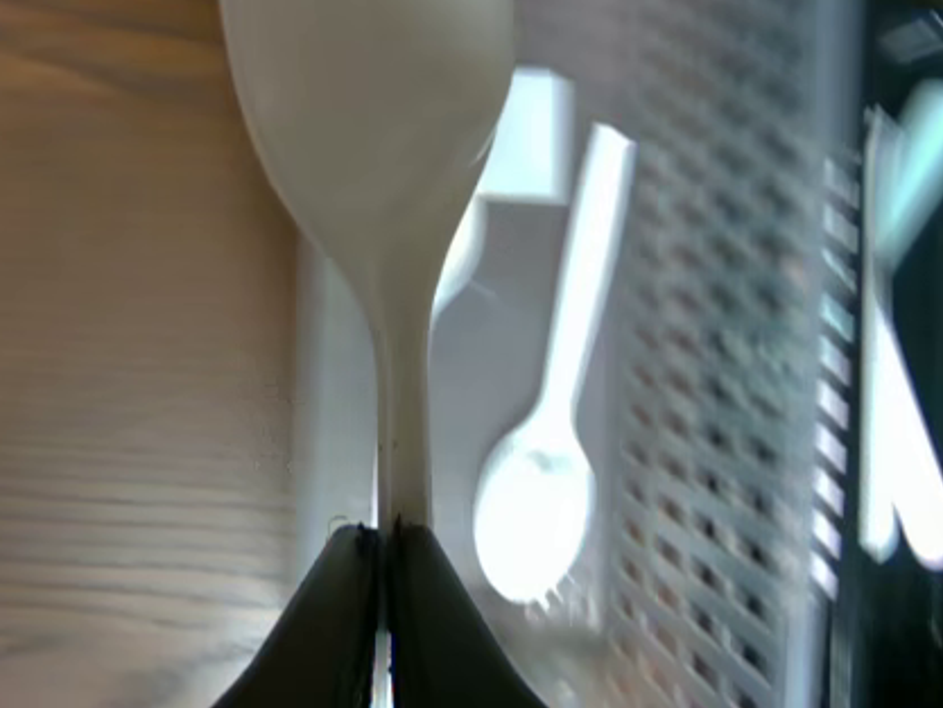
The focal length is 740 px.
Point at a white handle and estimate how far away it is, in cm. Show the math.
Pixel: (602, 200)
Endpoints: (553, 408), (617, 133)
Size in the image = √((617 − 553)² + (408 − 133)²) = 282 px
Physical size ≈ 10.1 cm
Distance from the camera = focal length × physical size ÷ size in the image = 740 × 10.1 ÷ 282 = 26.5 cm
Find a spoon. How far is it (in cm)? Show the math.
Pixel: (537, 482)
Endpoints: (504, 598), (628, 196)
Size in the image = √((628 − 504)² + (598 − 196)²) = 421 px
Physical size ≈ 15.0 cm
Distance from the camera = focal length × physical size ÷ size in the image = 740 × 15.0 ÷ 421 = 26.4 cm
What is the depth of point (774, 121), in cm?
24.1
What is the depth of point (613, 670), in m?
0.27
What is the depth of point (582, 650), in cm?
26.5
